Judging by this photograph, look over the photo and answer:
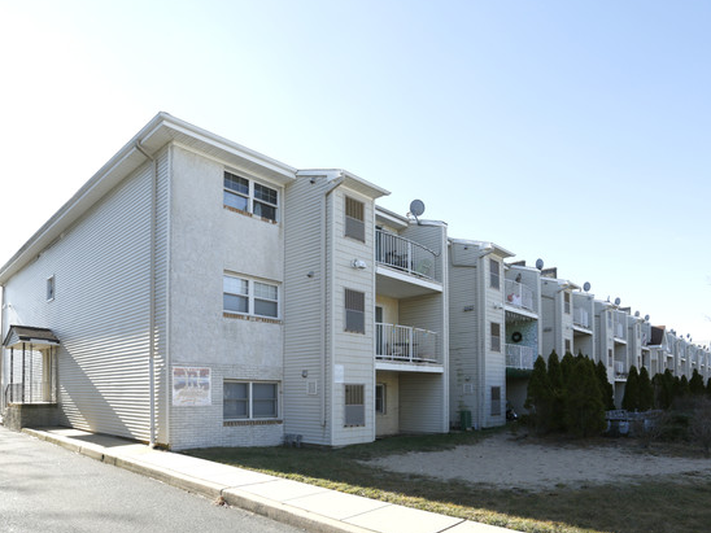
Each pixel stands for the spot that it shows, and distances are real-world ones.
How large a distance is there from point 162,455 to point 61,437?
210 inches

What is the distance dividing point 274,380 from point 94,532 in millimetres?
10031

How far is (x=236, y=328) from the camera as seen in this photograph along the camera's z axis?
16053 millimetres

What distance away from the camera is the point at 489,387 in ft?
79.2

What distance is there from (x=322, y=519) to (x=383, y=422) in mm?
14231

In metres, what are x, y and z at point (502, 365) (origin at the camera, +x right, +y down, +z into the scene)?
(6.35, 4.25, 25.22)

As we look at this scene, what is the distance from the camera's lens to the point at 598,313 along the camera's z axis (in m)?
39.9

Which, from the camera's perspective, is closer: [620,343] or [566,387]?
[566,387]

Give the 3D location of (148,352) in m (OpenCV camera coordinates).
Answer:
(-5.31, 2.20, 15.39)

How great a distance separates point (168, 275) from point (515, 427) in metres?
12.5

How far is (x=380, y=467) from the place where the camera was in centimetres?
1248

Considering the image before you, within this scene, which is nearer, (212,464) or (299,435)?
(212,464)

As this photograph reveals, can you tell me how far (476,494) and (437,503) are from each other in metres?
1.19

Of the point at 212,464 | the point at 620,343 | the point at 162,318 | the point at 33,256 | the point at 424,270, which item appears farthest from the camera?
the point at 620,343

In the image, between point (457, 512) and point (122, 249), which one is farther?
point (122, 249)

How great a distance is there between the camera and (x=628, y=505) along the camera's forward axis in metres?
8.47

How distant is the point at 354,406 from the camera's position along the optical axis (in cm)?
1676

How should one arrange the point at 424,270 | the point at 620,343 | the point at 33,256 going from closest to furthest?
1. the point at 424,270
2. the point at 33,256
3. the point at 620,343

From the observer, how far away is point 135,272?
652 inches

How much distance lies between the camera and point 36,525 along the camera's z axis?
7193 millimetres

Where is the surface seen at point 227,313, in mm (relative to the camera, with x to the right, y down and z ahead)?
(-3403, 1247, 15895)

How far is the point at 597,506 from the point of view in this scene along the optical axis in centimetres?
835

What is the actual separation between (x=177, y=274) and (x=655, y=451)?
1356 centimetres
